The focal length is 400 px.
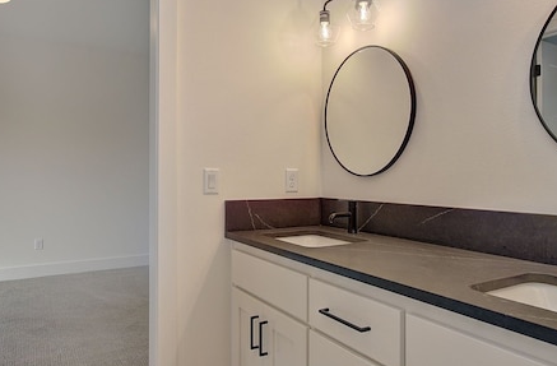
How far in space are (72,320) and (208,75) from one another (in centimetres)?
243

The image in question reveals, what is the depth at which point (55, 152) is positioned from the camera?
4.71 m

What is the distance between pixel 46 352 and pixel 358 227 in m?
2.15

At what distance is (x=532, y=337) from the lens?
2.33ft

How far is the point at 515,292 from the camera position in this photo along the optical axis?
41.7 inches

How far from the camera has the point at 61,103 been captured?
4705mm

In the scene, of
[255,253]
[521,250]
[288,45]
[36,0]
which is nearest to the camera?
[521,250]

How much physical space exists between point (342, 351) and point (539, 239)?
70 centimetres

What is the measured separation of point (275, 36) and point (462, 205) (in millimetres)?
1208

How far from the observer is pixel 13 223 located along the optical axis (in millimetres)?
4501

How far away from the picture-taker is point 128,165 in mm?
5144

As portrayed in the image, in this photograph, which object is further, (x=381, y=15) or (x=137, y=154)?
(x=137, y=154)

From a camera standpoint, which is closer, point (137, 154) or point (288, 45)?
point (288, 45)

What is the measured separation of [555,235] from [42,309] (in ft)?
12.3

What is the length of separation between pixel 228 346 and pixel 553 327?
153 centimetres

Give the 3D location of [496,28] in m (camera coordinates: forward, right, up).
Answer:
(1.35, 0.74, 0.53)

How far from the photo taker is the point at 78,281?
443 centimetres

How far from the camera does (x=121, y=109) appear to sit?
5.07 meters

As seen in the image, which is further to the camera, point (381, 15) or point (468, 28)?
point (381, 15)

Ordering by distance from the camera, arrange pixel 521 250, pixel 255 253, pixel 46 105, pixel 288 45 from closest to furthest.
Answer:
pixel 521 250 → pixel 255 253 → pixel 288 45 → pixel 46 105

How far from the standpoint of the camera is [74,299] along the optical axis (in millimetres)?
3789

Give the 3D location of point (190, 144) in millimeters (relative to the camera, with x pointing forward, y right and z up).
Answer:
(1825, -393, 172)

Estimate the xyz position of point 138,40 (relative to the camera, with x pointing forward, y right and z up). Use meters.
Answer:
(4.58, -1.58, 1.61)
